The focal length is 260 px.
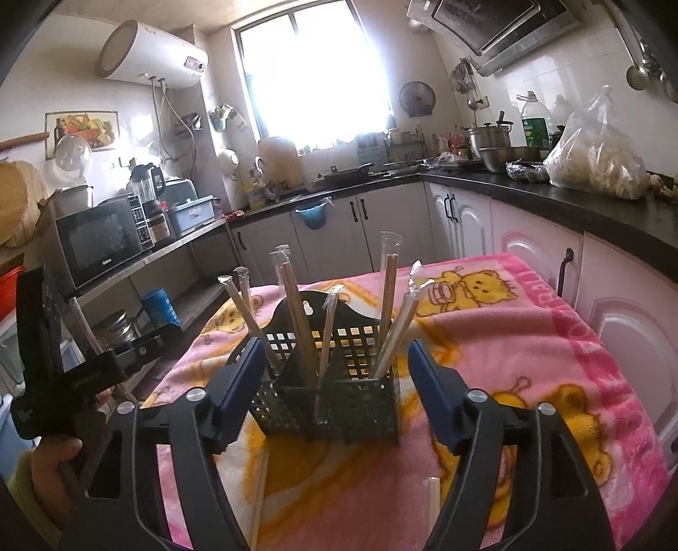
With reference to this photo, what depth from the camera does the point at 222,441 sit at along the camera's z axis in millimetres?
66

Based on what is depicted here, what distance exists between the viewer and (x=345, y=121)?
1823 millimetres

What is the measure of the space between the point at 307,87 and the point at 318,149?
1.961 ft

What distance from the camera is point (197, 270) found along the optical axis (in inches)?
67.04

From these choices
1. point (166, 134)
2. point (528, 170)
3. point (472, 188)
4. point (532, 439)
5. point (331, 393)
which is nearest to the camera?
point (532, 439)

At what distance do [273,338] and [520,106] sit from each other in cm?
124.4

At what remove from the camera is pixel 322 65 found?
5.399ft

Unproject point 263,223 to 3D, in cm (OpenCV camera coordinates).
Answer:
(-45.8, -34.6, 157.3)

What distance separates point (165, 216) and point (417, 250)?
4.696 ft

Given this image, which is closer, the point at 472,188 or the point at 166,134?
the point at 472,188

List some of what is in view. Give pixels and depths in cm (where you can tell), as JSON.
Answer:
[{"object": "pale wrapped stick", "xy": [432, 496]}, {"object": "caddy", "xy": [335, 403], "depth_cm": 22.6}, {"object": "loose chopstick", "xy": [259, 496], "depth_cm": 19.7}]

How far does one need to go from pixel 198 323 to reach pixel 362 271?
1032 millimetres

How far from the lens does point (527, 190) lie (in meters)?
0.41

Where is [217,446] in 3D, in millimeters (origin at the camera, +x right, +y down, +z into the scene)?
(-38, 54, 64)

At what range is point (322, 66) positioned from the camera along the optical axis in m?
1.65

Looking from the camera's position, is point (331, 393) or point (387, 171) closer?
point (331, 393)

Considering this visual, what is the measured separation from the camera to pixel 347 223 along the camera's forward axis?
4.997ft

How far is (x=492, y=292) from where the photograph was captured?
439 millimetres
